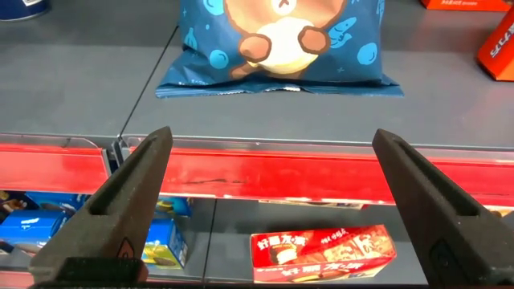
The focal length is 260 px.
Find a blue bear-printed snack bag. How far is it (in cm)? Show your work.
Pixel: (265, 45)
Opposite edges: (184, 48), (379, 46)
Size in pixels = sqrt((379 - 184)^2 + (48 - 46)^2) = 195 px
Physical size ≈ 15.8 cm
Depth = focal length * physical size / size in pixels = 260 * 15.8 / 195 = 21.1 cm
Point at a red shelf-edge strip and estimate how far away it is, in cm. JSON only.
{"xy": [40, 168], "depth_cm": 20.7}
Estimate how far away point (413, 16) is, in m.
0.34
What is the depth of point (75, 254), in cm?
6.1
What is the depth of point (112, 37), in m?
0.30
